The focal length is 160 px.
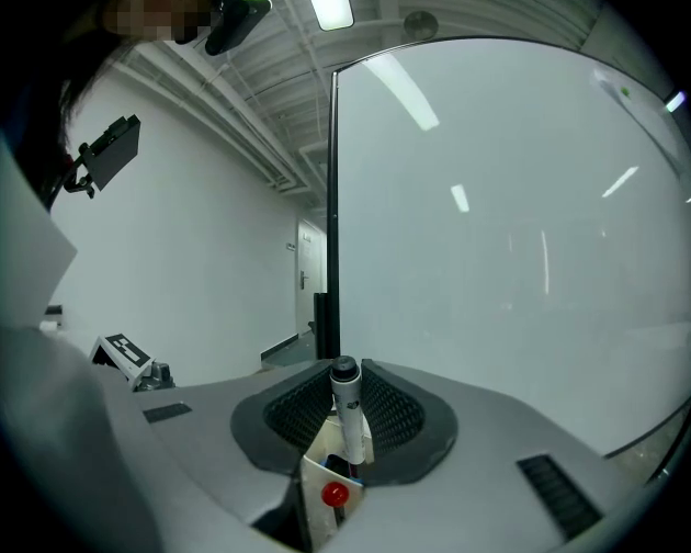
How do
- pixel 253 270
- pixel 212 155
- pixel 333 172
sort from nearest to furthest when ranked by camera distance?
pixel 333 172, pixel 212 155, pixel 253 270

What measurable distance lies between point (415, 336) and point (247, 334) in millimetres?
1833

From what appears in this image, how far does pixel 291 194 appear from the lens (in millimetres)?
2408

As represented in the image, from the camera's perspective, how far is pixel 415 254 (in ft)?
0.622

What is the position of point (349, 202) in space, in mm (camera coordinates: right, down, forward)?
(6, -112, 238)

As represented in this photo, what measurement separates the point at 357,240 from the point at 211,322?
60.67 inches

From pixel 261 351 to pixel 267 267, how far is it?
1.009 meters

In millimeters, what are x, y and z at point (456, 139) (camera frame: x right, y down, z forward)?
(148, -183, 159)

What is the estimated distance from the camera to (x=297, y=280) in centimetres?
259.3

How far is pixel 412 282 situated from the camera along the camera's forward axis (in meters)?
0.190

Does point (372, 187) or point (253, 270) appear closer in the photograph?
point (372, 187)

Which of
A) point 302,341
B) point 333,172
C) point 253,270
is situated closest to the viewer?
point 333,172

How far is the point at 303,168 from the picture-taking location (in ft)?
6.290

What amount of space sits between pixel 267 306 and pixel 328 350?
6.246 ft

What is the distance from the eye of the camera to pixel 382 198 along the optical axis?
21.2 centimetres

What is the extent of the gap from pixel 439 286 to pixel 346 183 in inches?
7.99

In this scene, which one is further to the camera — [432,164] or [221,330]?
[221,330]

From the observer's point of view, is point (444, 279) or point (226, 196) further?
point (226, 196)

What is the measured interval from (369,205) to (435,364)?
0.225 meters

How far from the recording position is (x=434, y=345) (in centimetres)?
17.3

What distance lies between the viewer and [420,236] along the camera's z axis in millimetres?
187

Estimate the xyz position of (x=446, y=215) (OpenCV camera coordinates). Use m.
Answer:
(0.119, -0.072, 0.171)

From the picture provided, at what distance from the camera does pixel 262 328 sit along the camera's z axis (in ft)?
5.820
